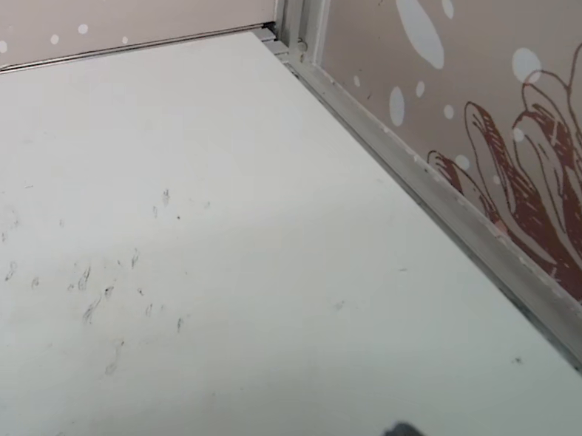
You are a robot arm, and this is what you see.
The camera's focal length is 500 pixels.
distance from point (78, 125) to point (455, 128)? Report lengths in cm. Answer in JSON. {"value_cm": 26.9}
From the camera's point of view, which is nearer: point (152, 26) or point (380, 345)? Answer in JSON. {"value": "point (380, 345)"}
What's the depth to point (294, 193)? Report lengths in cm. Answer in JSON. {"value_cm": 31.8}
